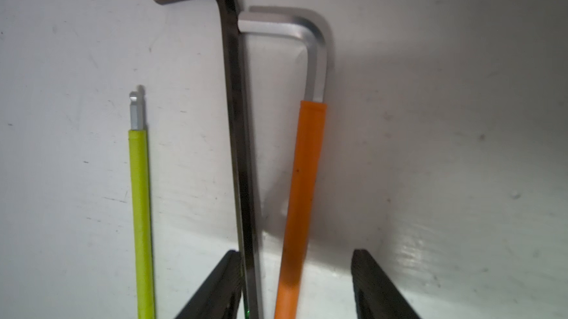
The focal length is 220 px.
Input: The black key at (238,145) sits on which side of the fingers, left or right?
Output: Left
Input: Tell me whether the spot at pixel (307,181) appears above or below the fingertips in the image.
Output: Above
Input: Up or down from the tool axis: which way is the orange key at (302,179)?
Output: Up
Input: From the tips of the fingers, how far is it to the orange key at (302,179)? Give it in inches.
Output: 1.3 inches
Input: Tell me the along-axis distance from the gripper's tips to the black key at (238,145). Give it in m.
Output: 0.027 metres
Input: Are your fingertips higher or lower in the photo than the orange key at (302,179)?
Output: Lower
